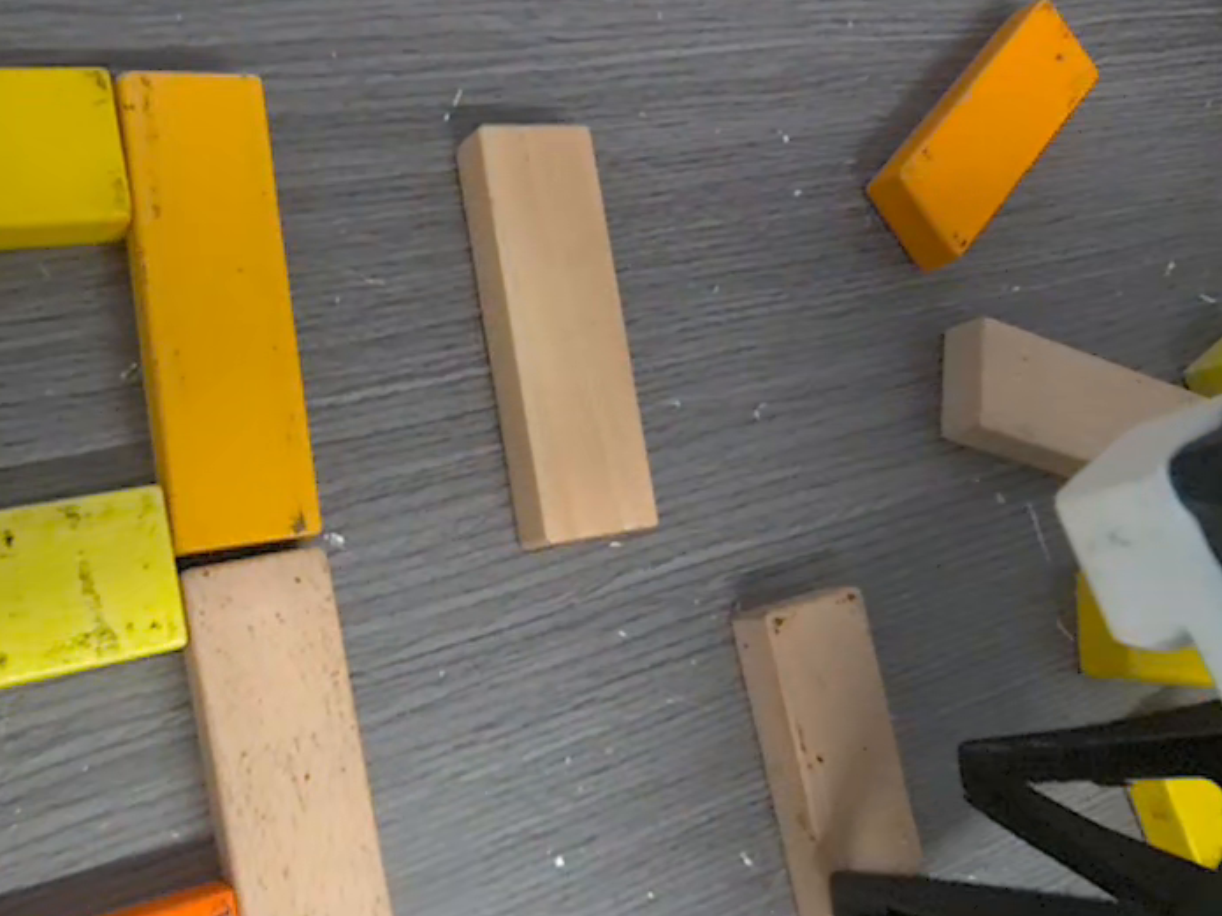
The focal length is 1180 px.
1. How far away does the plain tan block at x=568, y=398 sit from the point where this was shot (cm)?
It's roughly 26.4 centimetres from the lens.
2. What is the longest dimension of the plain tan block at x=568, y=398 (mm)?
89 millimetres end to end.
